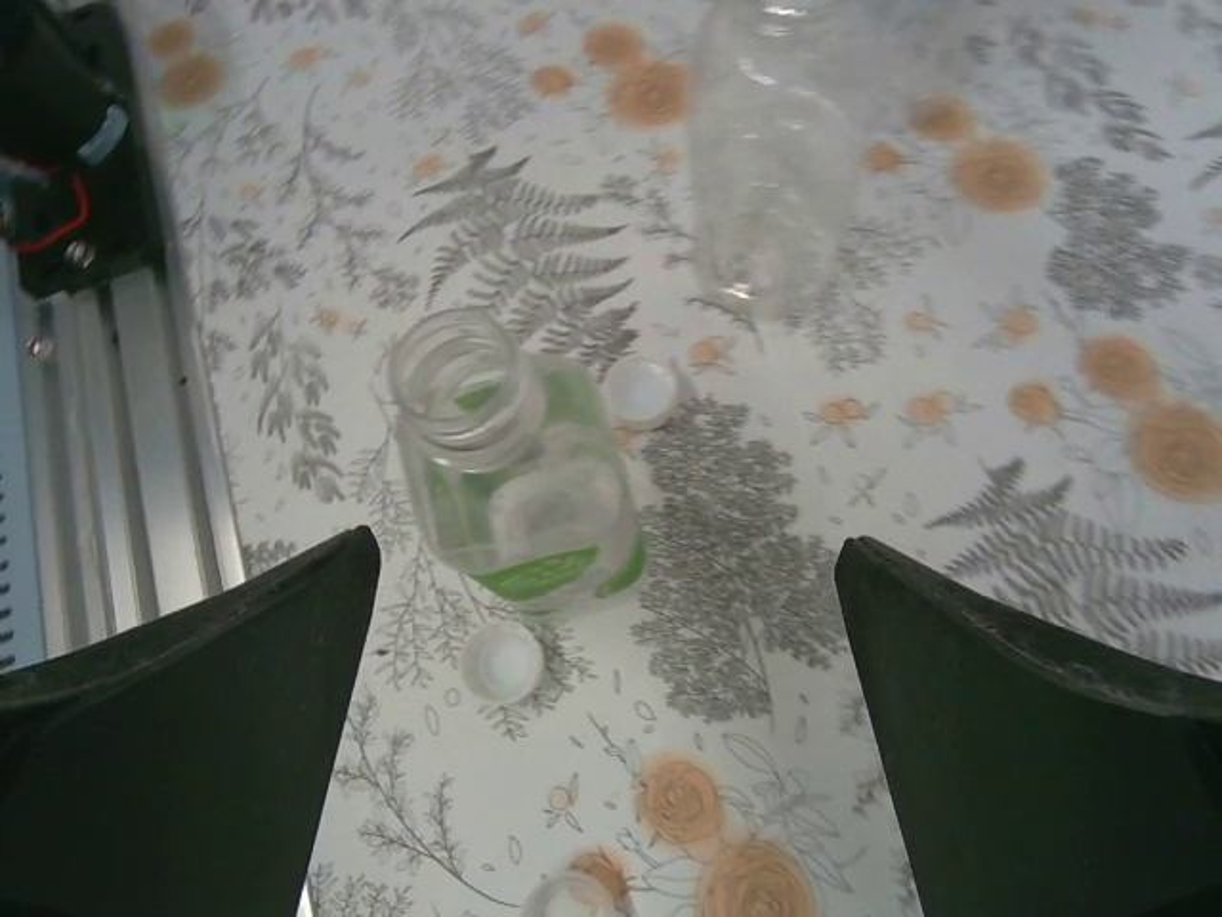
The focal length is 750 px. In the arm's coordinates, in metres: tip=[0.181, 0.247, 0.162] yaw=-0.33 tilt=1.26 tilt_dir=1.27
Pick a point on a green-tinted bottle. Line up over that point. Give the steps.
Green-tinted bottle: pixel (505, 469)
Where the gripper would land: (648, 656)
Error right in the picture: about -0.026 m
Error up in the picture: about 0.026 m
Picture right, in the arm's axes = (cos(yaw), sin(yaw)) = (cos(-0.33), sin(-0.33)) = (0.946, -0.324)
Picture up, in the arm's axes = (-sin(yaw), cos(yaw)) = (0.324, 0.946)
Move = error right * picture right + error up * picture up = -0.026 * (0.946, -0.324) + 0.026 * (0.324, 0.946) = (-0.016, 0.033) m
Target = tip + move = (0.181, 0.247) + (-0.016, 0.033) = (0.165, 0.280) m
Length of the move = sqrt((-0.016)^2 + 0.033^2) = 0.037 m
Lined up before moving (within 0.02 m)? 0.037 >= 0.02, so no
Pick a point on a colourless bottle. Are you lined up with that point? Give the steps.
Colourless bottle: pixel (774, 153)
Where the gripper would land: (648, 656)
Error right in the picture: about 0.050 m
Error up in the picture: about 0.154 m
Picture right, in the arm's axes = (cos(yaw), sin(yaw)) = (cos(-0.33), sin(-0.33)) = (0.946, -0.324)
Picture up, in the arm's axes = (-sin(yaw), cos(yaw)) = (0.324, 0.946)
Move = error right * picture right + error up * picture up = 0.050 * (0.946, -0.324) + 0.154 * (0.324, 0.946) = (0.097, 0.129) m
Target = tip + move = (0.181, 0.247) + (0.097, 0.129) = (0.278, 0.376) m
Length of the move = sqrt(0.097^2 + 0.129^2) = 0.161 m
Lined up (within 0.02 m)? 0.161 >= 0.02, so no
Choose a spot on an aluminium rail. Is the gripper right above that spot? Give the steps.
Aluminium rail: pixel (96, 383)
Where the gripper would land: (648, 656)
Error right in the picture: about -0.267 m
Error up in the picture: about 0.131 m
Picture right, in the arm's axes = (cos(yaw), sin(yaw)) = (cos(-0.33), sin(-0.33)) = (0.946, -0.324)
Picture up, in the arm's axes = (-sin(yaw), cos(yaw)) = (0.324, 0.946)
Move = error right * picture right + error up * picture up = -0.267 * (0.946, -0.324) + 0.131 * (0.324, 0.946) = (-0.210, 0.210) m
Target = tip + move = (0.181, 0.247) + (-0.210, 0.210) = (-0.029, 0.457) m
Length of the move = sqrt((-0.210)^2 + 0.210^2) = 0.297 m
Lined up (within 0.02 m)? 0.297 >= 0.02, so no
